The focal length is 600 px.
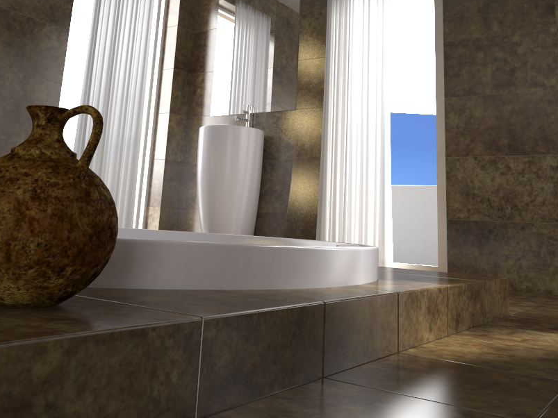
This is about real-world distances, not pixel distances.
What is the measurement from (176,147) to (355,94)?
152cm

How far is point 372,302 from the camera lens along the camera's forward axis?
4.21 ft

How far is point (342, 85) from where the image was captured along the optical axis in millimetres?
3929

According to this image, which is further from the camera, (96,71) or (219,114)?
(219,114)

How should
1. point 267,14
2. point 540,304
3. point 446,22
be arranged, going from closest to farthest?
1. point 540,304
2. point 446,22
3. point 267,14

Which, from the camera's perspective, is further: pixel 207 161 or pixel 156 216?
pixel 156 216

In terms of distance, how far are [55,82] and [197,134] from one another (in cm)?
126

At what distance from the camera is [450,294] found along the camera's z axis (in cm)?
170

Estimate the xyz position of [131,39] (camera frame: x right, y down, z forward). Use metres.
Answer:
(-1.06, -1.19, 4.14)

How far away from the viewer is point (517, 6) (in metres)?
3.38

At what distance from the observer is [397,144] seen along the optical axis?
721 inches

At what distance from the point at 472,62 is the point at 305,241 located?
5.87 ft

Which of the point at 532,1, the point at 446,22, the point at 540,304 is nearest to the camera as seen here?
the point at 540,304

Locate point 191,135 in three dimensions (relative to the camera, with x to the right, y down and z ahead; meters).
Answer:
(-0.69, -0.57, 4.69)

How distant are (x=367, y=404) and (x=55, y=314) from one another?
1.55 feet

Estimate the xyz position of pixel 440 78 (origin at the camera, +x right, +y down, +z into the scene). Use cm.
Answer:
(102, -81, 372)

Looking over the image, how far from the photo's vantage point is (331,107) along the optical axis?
158 inches

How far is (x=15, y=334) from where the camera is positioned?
639mm

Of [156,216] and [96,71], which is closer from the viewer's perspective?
[96,71]

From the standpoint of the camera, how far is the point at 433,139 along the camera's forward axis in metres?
18.3

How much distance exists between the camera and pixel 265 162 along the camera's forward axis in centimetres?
429

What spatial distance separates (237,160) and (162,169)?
0.84m

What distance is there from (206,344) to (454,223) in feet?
9.59
